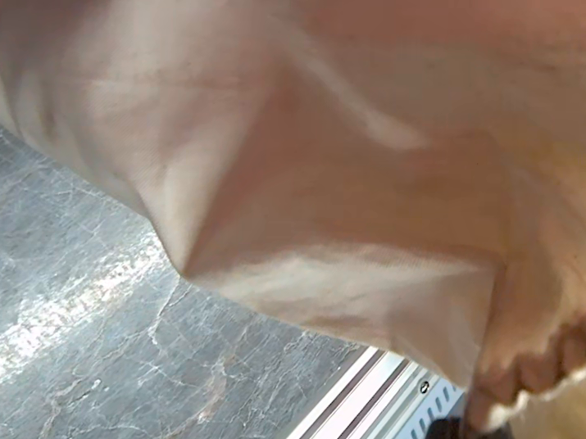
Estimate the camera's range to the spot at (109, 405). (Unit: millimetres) 348
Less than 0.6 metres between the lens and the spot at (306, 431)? yes
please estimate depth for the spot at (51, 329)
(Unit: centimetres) 32.1
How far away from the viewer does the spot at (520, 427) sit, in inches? 4.3
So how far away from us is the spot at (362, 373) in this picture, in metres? 0.450
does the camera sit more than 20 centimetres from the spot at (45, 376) yes
